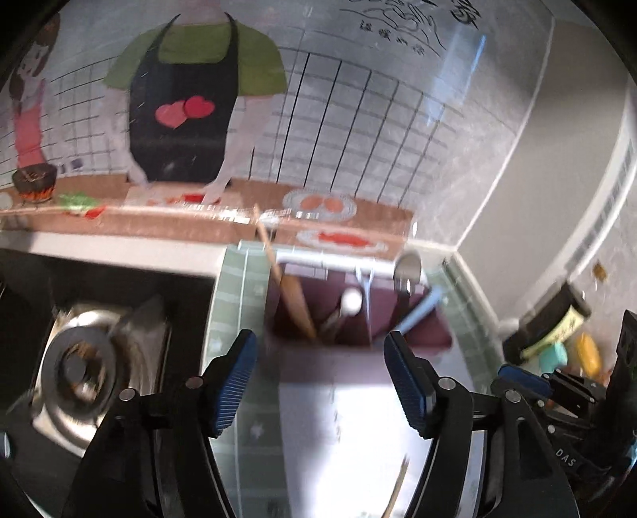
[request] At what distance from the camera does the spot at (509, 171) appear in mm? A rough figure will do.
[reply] around 331 mm
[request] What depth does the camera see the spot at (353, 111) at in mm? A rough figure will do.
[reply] around 274 mm
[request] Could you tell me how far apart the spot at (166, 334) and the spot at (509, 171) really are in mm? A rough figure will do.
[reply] around 605 mm
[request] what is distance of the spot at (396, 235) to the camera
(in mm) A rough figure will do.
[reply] around 430 mm
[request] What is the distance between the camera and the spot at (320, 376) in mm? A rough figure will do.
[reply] around 240 mm
